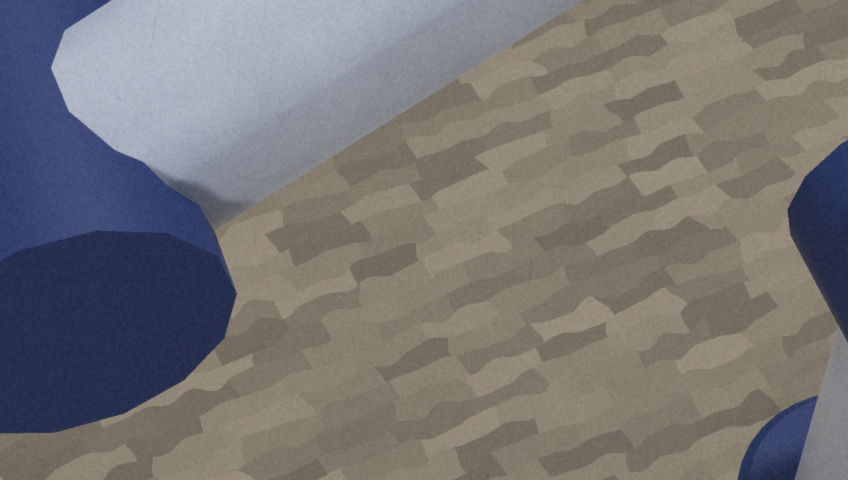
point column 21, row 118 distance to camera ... 52 cm
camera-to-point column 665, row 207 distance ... 102 cm
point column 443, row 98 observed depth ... 106 cm
